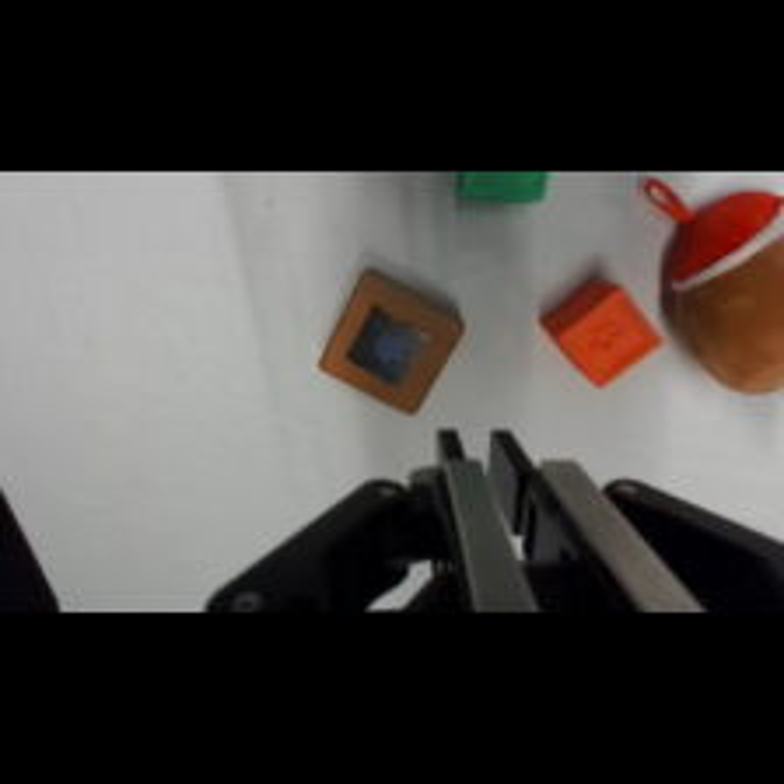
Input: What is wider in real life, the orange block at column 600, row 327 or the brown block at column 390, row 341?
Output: the brown block
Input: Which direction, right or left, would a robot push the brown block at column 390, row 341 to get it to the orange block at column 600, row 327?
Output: right
